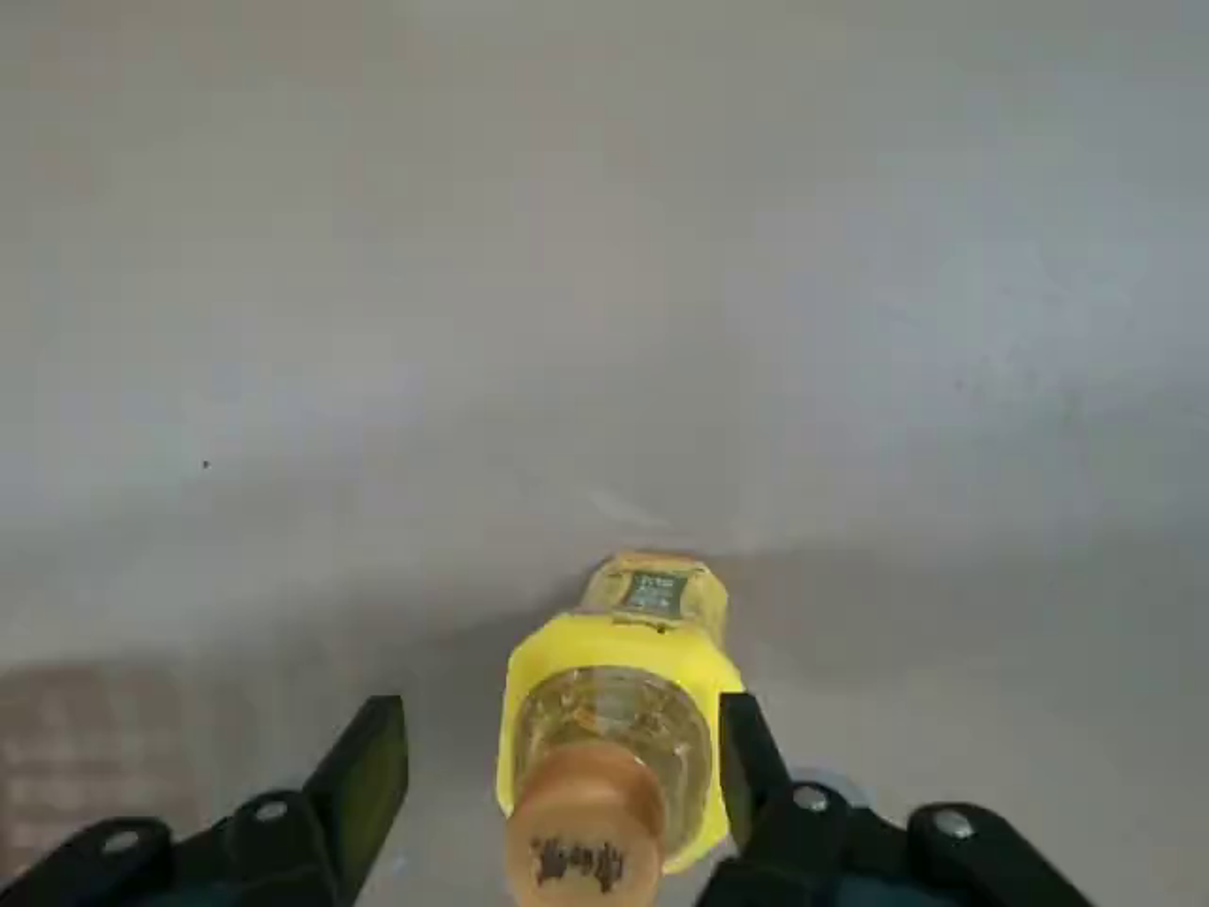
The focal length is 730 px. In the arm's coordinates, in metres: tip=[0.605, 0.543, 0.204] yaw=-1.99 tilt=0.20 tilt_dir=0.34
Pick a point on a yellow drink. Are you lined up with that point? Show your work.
Yellow drink: at (614, 726)
Spot straight below the gripper: (571, 706)
Error right in the image ~ 0.010 m
Error up in the image ~ -0.003 m
Image right, in the arm's axes = (cos(yaw), sin(yaw)) = (cos(-1.99), sin(-1.99)) = (-0.407, -0.913)
Image up, in the arm's axes = (-sin(yaw), cos(yaw)) = (0.913, -0.407)
Move = error right * image right + error up * image up = 0.010 * (-0.407, -0.913) + (-0.003) * (0.913, -0.407) = (-0.007, -0.008) m
Target = tip + move = (0.605, 0.543) + (-0.007, -0.008) = (0.598, 0.535) m
Distance to move = sqrt((-0.007)**2 + (-0.008)**2) = 0.011 m
Lined up (within 0.02 m)? 0.011 < 0.02, so yes
